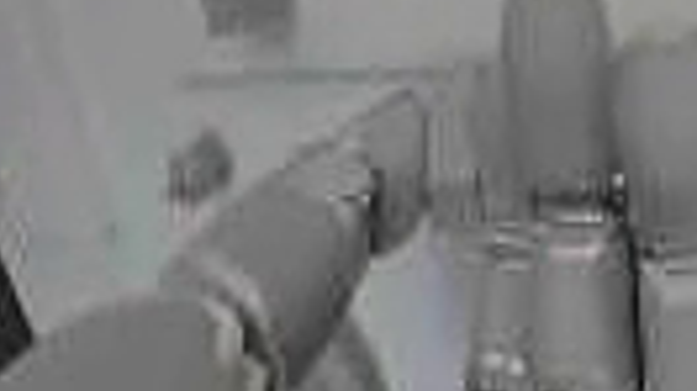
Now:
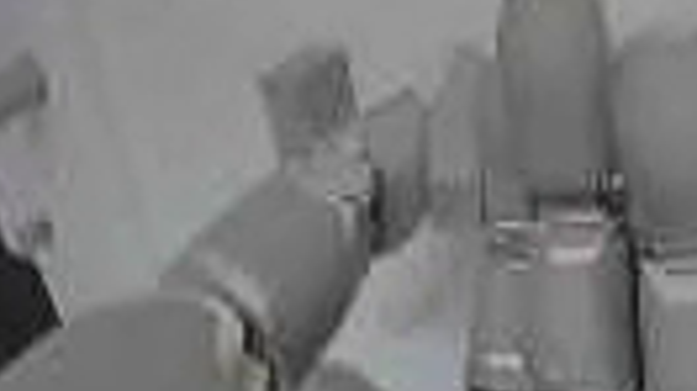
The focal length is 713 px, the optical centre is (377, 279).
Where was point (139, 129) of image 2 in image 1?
[77, 40]
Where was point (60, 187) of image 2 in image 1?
[1, 119]
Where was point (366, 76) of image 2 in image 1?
out of view
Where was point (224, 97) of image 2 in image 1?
out of view
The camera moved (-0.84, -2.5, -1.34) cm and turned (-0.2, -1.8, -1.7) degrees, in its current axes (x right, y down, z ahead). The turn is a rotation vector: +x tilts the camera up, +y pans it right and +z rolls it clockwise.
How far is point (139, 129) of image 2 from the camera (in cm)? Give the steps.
In image 1: (77, 40)
Lens distortion: too large to triangulate
Depth ≈ 23.0 cm
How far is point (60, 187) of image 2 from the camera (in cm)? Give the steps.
In image 1: (1, 119)
Lens distortion: too large to triangulate
Depth ≈ 27.6 cm
